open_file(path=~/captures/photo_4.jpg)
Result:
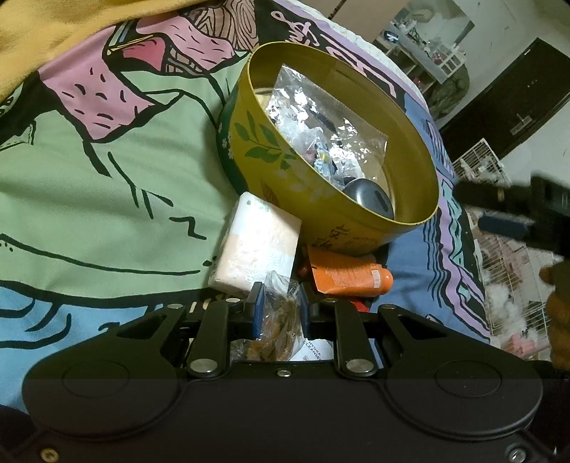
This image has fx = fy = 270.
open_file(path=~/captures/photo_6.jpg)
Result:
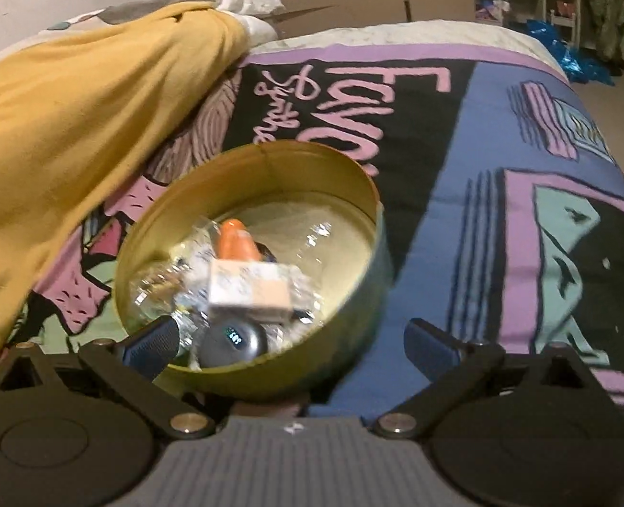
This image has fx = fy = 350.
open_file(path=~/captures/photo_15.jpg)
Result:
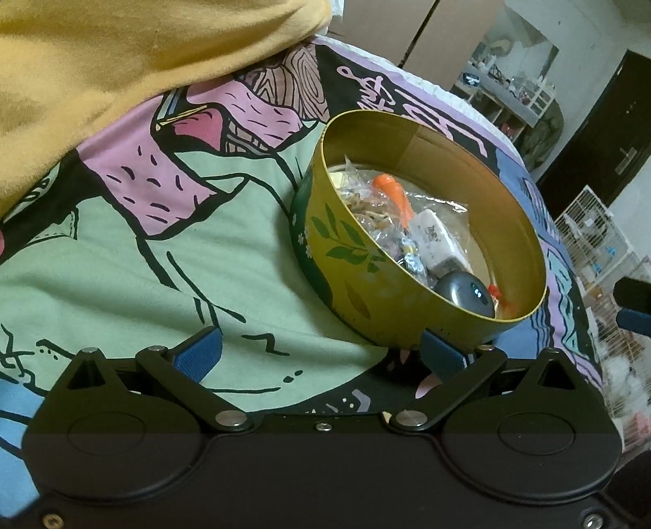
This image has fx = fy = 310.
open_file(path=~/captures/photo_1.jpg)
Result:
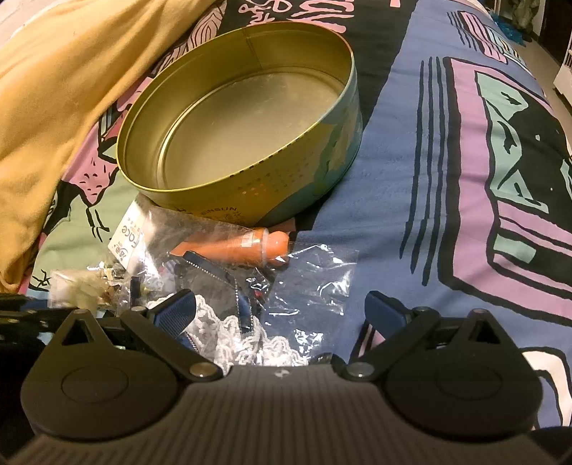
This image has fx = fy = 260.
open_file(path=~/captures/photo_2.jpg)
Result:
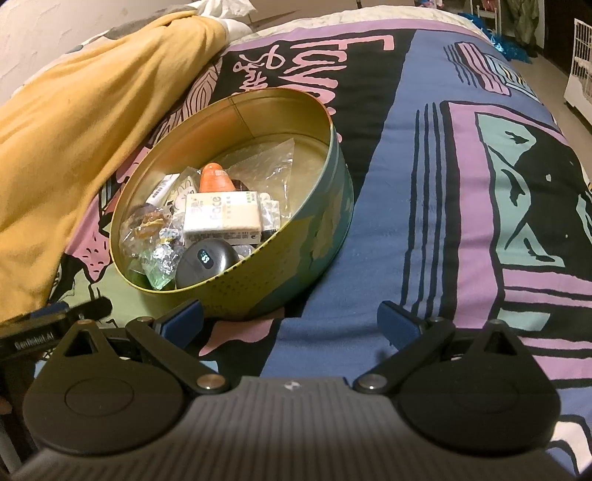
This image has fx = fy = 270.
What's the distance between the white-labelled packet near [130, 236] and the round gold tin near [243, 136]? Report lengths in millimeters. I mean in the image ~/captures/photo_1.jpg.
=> 178
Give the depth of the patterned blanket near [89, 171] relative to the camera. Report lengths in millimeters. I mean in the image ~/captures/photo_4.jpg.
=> 164
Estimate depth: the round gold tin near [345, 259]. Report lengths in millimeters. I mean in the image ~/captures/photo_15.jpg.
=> 216
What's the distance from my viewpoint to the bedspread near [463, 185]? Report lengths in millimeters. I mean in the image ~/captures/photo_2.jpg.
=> 232
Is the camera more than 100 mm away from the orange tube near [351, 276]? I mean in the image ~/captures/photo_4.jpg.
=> yes
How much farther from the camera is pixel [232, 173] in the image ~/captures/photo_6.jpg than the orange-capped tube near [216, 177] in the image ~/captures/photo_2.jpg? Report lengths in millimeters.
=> 105
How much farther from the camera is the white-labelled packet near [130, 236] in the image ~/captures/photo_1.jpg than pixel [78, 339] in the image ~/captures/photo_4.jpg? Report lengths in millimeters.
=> 127
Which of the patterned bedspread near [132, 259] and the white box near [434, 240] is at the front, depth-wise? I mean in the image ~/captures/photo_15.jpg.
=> patterned bedspread
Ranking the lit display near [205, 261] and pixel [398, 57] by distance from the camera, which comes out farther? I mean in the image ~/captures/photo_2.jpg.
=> pixel [398, 57]
